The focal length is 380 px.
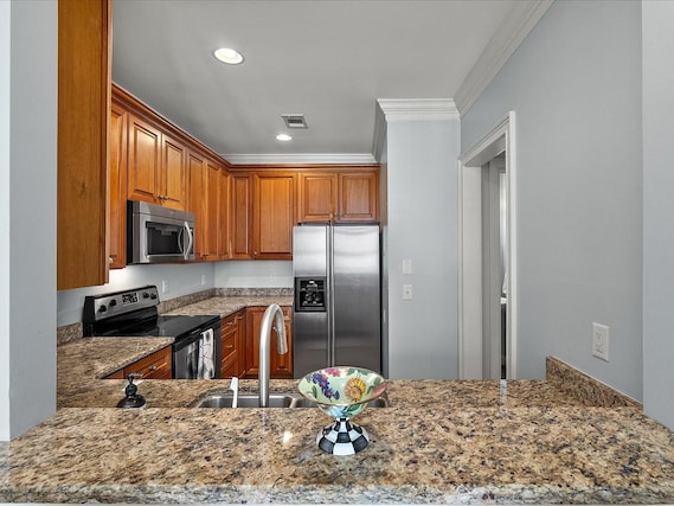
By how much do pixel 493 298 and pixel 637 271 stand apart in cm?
173

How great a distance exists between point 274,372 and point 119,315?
1.70 metres

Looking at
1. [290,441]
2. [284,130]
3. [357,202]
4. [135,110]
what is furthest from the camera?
[357,202]

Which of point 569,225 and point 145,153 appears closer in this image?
point 569,225

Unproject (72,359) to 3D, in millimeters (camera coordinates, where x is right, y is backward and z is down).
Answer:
(-1304, -1933, 528)

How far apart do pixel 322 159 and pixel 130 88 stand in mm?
2109

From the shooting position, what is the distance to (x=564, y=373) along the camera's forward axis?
4.47 feet

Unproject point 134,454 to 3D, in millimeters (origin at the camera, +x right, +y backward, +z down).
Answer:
(-365, -701, 364)

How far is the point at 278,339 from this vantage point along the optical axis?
50.9 inches

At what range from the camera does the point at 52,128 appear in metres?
0.87

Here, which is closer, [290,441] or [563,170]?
[290,441]

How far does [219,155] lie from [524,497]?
162 inches

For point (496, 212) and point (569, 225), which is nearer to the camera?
point (569, 225)

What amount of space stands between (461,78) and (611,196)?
1561mm

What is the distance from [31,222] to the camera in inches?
31.8

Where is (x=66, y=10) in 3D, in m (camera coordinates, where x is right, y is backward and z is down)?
(-0.89, -1.29, -0.80)

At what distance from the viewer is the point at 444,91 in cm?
260

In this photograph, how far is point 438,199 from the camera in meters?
2.79

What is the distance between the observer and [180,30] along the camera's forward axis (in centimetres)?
190

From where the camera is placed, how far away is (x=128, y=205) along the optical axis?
256cm

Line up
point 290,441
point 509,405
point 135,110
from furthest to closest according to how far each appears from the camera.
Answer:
point 135,110 > point 509,405 > point 290,441

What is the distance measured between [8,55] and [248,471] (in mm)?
901

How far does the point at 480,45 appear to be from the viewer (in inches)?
78.8
